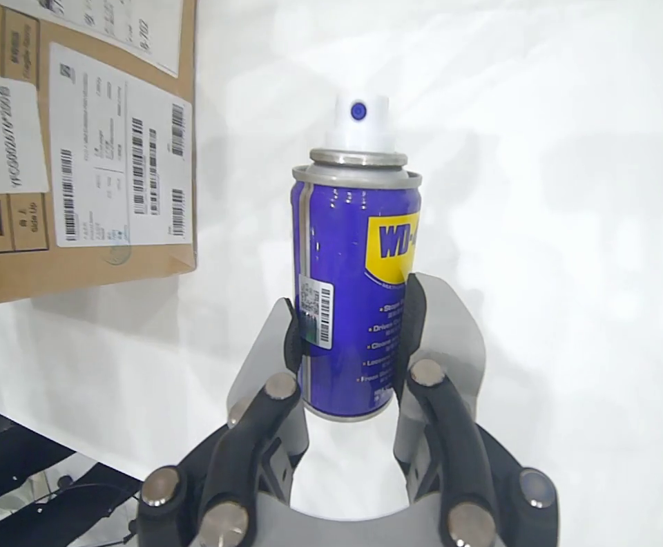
Can you tell how far the point at (x=58, y=284) is from the camera?
A. 6.5 centimeters
B. 18.1 centimeters
C. 10.8 centimeters
D. 30.1 centimeters
B
Quick check: how far is the spray can at (x=346, y=232) from the point at (x=218, y=105)?
A. 21.1 centimeters
B. 13.0 centimeters
A
Depth estimate for the point at (x=138, y=7), please.
A. 37.7 centimeters
B. 19.7 centimeters
B
What's the distance from my viewpoint to the spray can at (x=346, y=232)?
A. 9.6 centimeters
B. 6.0 centimeters
A
Depth of the point at (x=42, y=397) from the viewer?
A. 80.8 centimeters
B. 40.2 centimeters
C. 162.3 centimeters
B
Looking at this photo, what's the depth of the point at (x=260, y=152)?
A. 24.5 centimeters
B. 13.7 centimeters
A
Report the depth value at the point at (x=475, y=201).
A. 10.3 centimeters
B. 19.4 centimeters
B
